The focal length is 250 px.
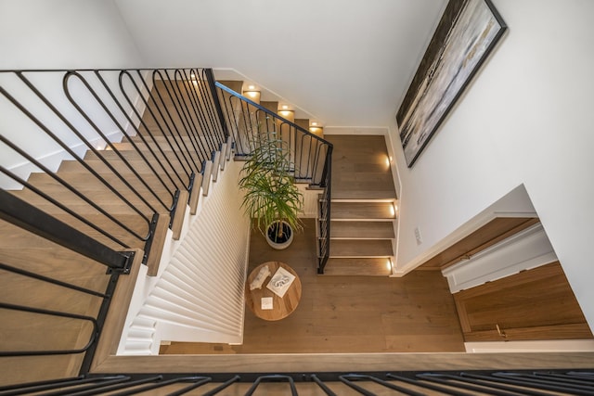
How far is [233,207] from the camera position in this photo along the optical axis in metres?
2.96

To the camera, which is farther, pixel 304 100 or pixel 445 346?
pixel 304 100

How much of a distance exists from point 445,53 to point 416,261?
2.10 m

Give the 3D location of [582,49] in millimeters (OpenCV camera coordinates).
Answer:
(1214, -632, 1056)

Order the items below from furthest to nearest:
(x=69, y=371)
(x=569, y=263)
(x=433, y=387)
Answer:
(x=569, y=263)
(x=69, y=371)
(x=433, y=387)

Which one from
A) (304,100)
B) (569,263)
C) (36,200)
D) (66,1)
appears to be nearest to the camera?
(569,263)

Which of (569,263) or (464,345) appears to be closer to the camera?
(569,263)

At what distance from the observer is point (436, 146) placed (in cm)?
234

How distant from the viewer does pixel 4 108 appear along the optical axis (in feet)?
5.92

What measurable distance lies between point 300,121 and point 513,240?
3.05 m

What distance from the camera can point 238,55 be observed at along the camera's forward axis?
343 centimetres

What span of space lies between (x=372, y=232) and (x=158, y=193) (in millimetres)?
2621

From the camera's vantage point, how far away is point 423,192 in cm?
260

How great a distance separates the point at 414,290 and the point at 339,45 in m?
3.25

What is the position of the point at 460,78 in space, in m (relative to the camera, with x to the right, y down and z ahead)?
(1.29, -0.94, 1.96)

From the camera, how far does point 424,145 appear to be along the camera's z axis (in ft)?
8.40

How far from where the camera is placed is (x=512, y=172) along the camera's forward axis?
143 cm

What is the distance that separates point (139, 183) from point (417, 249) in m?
2.69

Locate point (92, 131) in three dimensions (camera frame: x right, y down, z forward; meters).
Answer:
(-2.18, -0.71, 2.65)

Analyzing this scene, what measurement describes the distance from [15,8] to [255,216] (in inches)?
114

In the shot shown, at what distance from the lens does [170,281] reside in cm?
154

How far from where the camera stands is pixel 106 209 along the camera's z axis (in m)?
1.62

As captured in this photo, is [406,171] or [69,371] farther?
[406,171]
